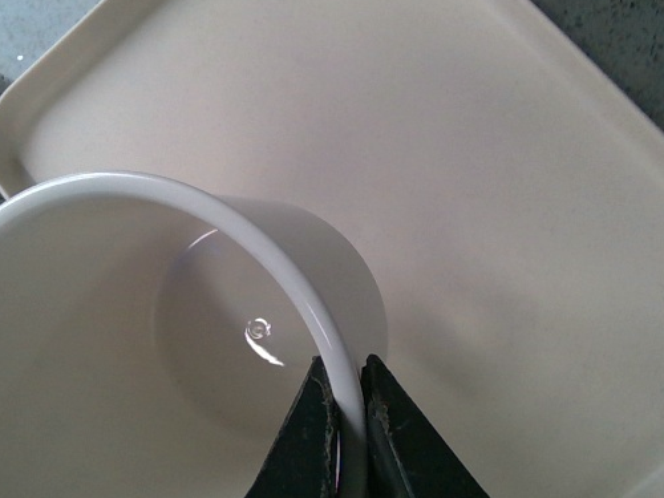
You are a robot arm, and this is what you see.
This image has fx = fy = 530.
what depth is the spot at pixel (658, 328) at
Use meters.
Roughly 0.212 m.
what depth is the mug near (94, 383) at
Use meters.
Roughly 0.146 m.
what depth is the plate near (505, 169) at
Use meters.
Roughly 0.221 m.
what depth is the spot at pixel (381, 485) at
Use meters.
Roughly 0.074 m.
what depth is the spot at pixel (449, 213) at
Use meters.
Roughly 0.221 m.
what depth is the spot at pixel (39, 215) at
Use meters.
Roughly 0.095 m.
